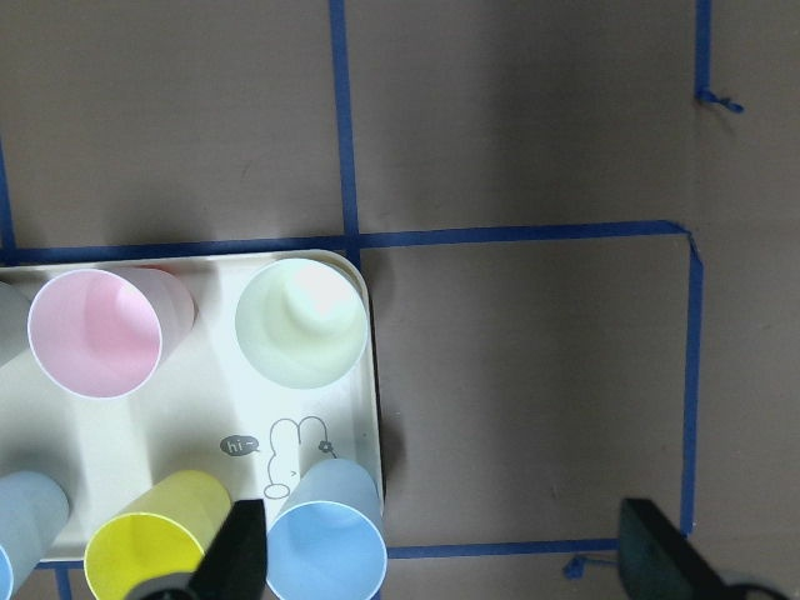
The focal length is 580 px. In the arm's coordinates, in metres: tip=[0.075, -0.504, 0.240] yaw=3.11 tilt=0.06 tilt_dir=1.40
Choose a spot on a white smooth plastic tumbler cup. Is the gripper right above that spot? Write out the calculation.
White smooth plastic tumbler cup: at (15, 305)
Going straight down, the gripper lands at: (424, 327)
Offset right in the picture: about -0.270 m
Offset up in the picture: about 0.021 m
Picture right, in the arm's axes = (cos(yaw), sin(yaw)) = (cos(3.11), sin(3.11)) = (-1.000, 0.032)
Picture up, in the arm's axes = (-sin(yaw), cos(yaw)) = (-0.032, -1.000)
Move = offset right * picture right + offset up * picture up = -0.270 * (-1.000, 0.032) + 0.021 * (-0.032, -1.000) = (0.269, -0.030) m
Target = tip + move = (0.075, -0.504) + (0.269, -0.030) = (0.344, -0.534) m
Distance to move = sqrt(0.269^2 + (-0.030)^2) = 0.271 m
Lined up (within 0.02 m)? 0.271 >= 0.02, so no
